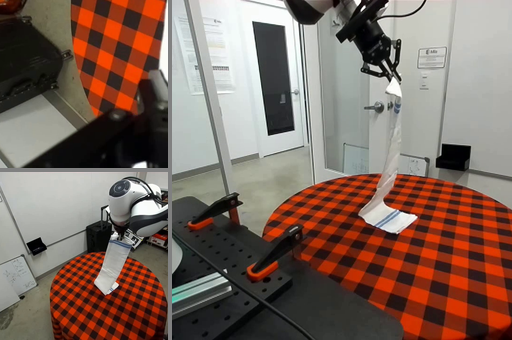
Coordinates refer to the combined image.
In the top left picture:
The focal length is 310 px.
In the actual world, the point at x=98, y=106 is how far from the point at x=105, y=156?
=> 72.2 cm
Would you say the point at x=34, y=164 or the point at x=83, y=47 is farther from the camera?
=> The point at x=83, y=47
Quick one: the point at x=98, y=106 or the point at x=144, y=32, which is farther out from the camera?
=> The point at x=98, y=106
distance from camera to the point at x=34, y=146?
=> 165.1 cm
how far the point at x=144, y=32 from the point at x=83, y=47
=> 18.7 cm
